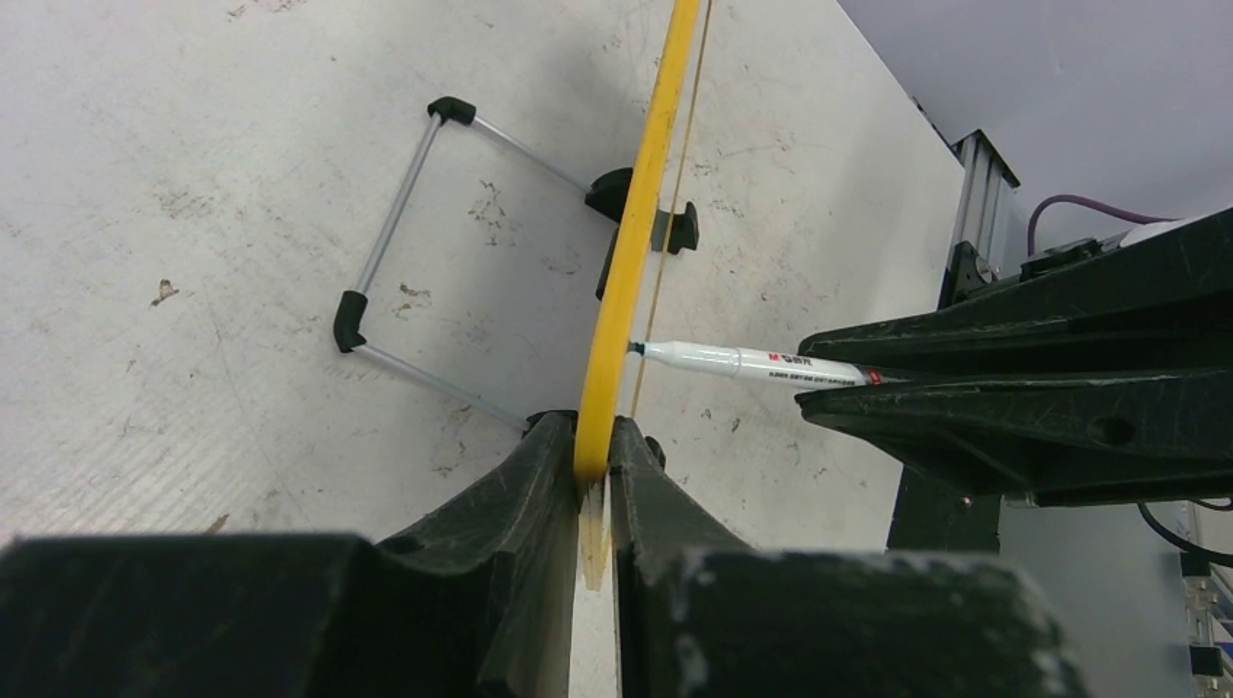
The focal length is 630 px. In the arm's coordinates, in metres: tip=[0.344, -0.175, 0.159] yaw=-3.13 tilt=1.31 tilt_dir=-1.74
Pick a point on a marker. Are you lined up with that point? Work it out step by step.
Marker: pixel (742, 361)
Spot straight below the gripper: (402, 502)
Error right in the image ≈ 0.050 m
Error up in the image ≈ 0.027 m
Image right, in the arm's axes = (cos(yaw), sin(yaw)) = (cos(-3.13), sin(-3.13)) = (-1.000, -0.012)
Image up, in the arm's axes = (-sin(yaw), cos(yaw)) = (0.012, -1.000)
Move = error right × image right + error up × image up = 0.050 × (-1.000, -0.012) + 0.027 × (0.012, -1.000) = (-0.050, -0.028) m
Target = tip + move = (0.344, -0.175) + (-0.050, -0.028) = (0.294, -0.203) m
Length of the move = √((-0.050)² + (-0.028)²) = 0.057 m
Lined up (within 0.02 m)? 0.057 ≥ 0.02, so no
